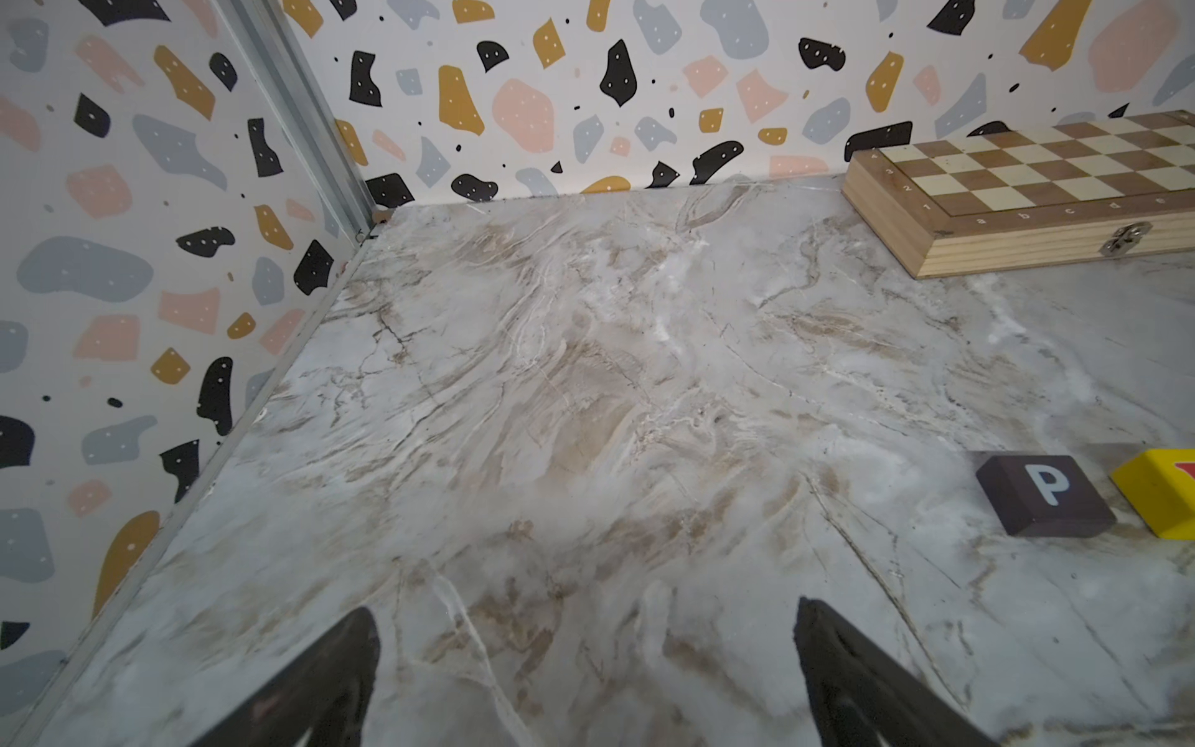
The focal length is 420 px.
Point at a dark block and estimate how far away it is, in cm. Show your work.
Location: (1043, 496)
Opposite edges: (1045, 455), (1045, 536)
Size in the image = 536 - 455 = 81 px
Physical size ≈ 3.3 cm
Distance from the camera = focal length * physical size / size in the image = 420 * 3.3 / 81 = 17.1 cm
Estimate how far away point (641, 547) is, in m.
0.189
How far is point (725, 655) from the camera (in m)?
0.160
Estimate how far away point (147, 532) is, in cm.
26.9
